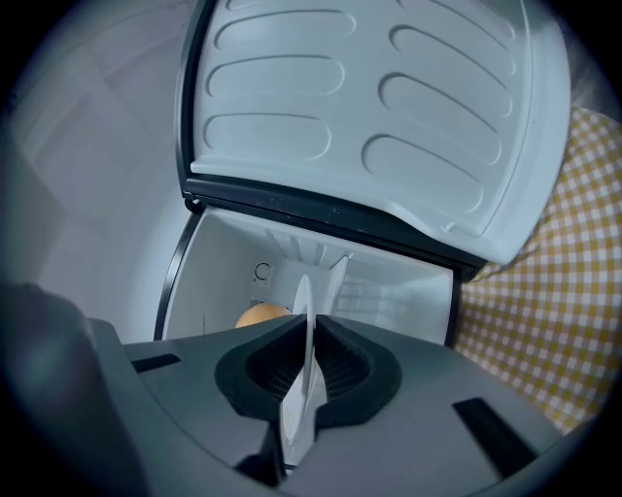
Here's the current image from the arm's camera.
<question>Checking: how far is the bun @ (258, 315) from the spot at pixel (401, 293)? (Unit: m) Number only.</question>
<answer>0.323</answer>
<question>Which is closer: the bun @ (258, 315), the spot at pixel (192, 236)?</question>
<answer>bun @ (258, 315)</answer>
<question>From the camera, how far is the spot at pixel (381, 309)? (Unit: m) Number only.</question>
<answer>0.356</answer>
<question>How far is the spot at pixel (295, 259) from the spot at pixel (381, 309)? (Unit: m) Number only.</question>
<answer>0.268</answer>
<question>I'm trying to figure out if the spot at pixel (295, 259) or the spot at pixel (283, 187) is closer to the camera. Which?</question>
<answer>spot at pixel (283, 187)</answer>
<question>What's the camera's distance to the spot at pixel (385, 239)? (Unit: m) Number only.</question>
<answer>0.154</answer>
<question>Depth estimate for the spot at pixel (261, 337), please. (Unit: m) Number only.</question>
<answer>0.066</answer>
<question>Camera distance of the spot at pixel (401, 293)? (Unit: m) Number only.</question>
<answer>0.304</answer>
